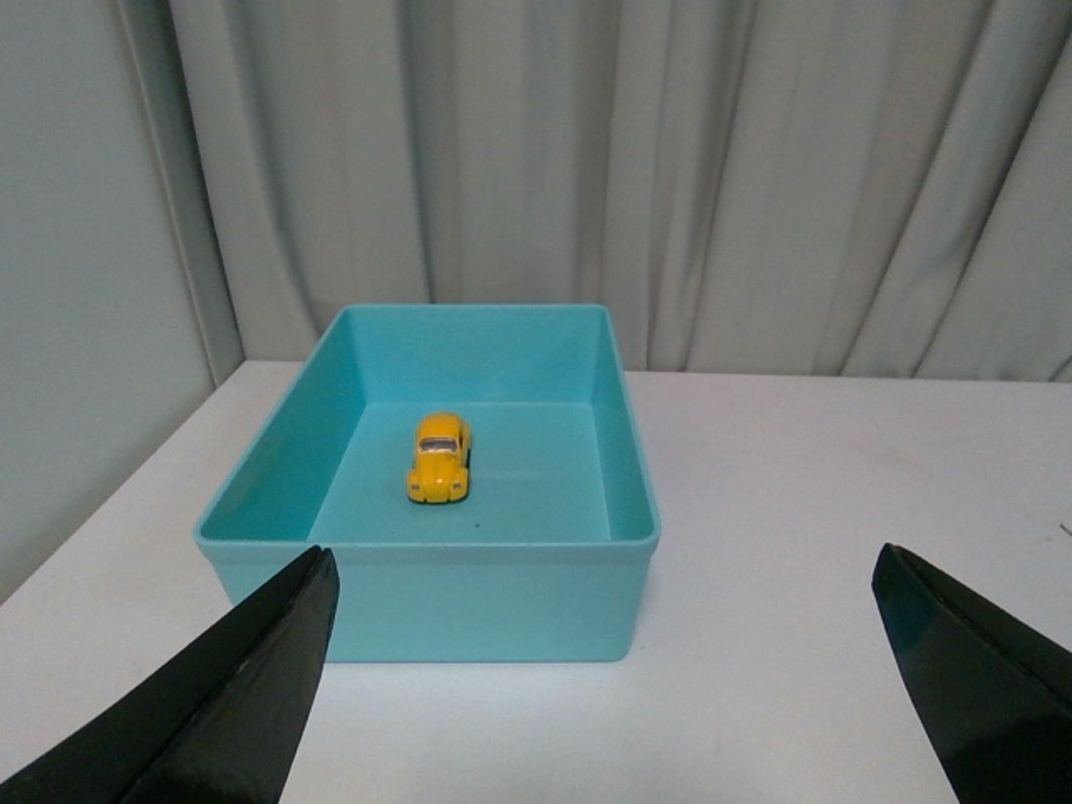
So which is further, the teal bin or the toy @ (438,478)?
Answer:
The teal bin.
